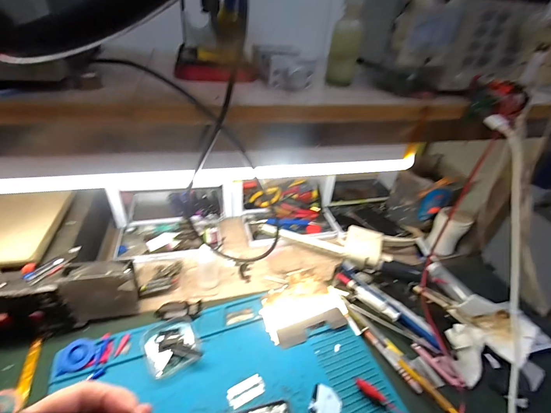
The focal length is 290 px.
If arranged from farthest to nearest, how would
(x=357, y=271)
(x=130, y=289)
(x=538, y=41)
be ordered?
(x=538, y=41), (x=357, y=271), (x=130, y=289)

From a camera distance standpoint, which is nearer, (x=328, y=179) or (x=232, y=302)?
(x=232, y=302)

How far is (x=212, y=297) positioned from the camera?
0.446 meters

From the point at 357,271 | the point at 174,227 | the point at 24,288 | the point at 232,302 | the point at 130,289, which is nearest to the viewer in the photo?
the point at 24,288

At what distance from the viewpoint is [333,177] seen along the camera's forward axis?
610 millimetres

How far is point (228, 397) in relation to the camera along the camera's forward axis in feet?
1.087

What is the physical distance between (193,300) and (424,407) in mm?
331

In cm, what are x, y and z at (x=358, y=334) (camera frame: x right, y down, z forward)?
(11.7, 18.2, 40.7)

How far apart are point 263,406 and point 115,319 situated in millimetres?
233

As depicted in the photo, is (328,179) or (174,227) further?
(328,179)

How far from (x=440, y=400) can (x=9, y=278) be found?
1.734ft

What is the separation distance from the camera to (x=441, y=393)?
0.352m

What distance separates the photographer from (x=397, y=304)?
1.451ft

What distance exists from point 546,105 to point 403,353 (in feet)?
1.143

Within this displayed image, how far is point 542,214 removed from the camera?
990 mm

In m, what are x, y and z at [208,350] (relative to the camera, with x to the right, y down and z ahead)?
(-0.086, 0.187, 0.371)

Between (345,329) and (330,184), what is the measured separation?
1.003 feet

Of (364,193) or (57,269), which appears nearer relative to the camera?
(57,269)

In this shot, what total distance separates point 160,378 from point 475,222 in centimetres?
54.7

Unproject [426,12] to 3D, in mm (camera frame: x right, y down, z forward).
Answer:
(157, -201, 297)

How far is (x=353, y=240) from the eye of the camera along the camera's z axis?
0.492 metres

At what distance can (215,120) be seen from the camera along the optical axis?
25.5 cm

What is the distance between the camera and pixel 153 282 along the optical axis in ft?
1.439
